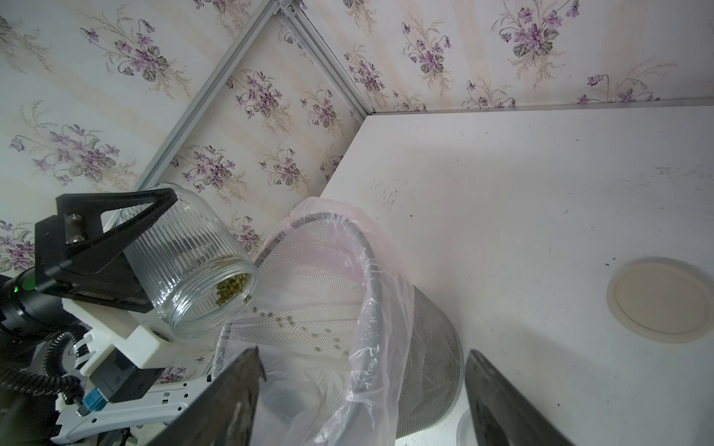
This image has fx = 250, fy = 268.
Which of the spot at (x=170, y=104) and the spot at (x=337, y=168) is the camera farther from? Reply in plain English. That's the spot at (x=337, y=168).
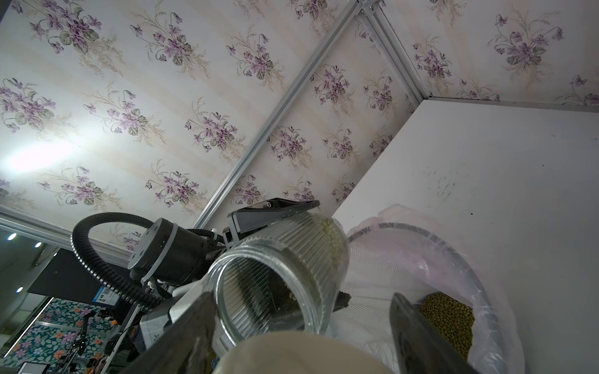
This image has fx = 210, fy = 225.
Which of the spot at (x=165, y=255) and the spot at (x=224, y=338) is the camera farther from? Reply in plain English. That's the spot at (x=165, y=255).
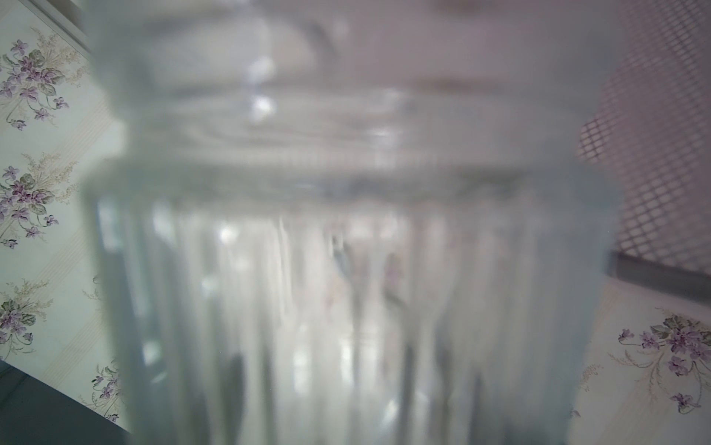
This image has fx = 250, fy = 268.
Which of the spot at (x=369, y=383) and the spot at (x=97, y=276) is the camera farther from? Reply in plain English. That's the spot at (x=97, y=276).
